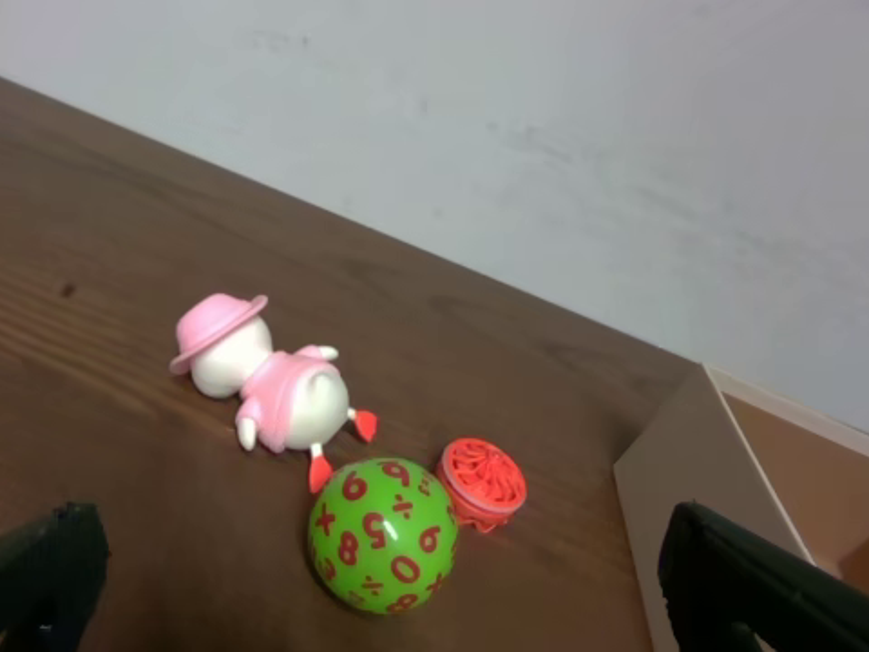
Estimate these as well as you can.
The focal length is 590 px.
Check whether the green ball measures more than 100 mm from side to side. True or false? false
